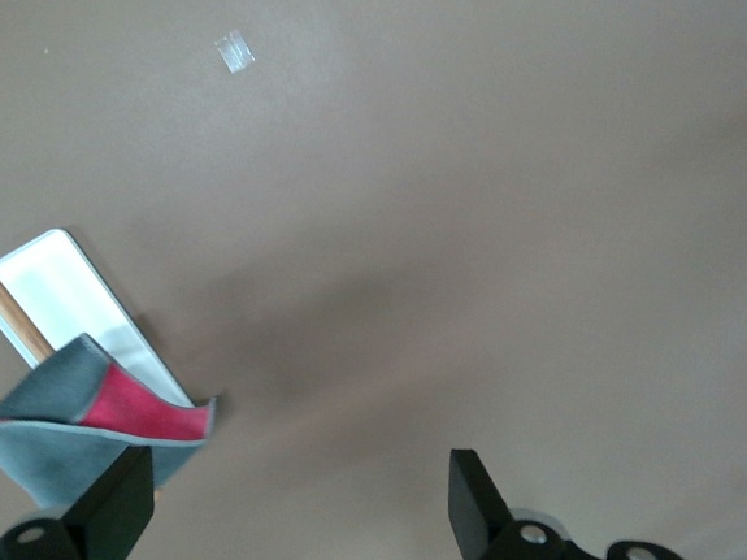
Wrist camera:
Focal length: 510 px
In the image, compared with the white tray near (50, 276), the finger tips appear lower.
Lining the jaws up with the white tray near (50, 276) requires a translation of 26.3 centimeters left and 2.7 centimeters up.
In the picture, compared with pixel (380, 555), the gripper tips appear higher.
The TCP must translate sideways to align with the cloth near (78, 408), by 18.8 centimeters left.
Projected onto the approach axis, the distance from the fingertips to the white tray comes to 31.7 centimeters.
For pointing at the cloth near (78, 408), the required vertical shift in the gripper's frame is down.
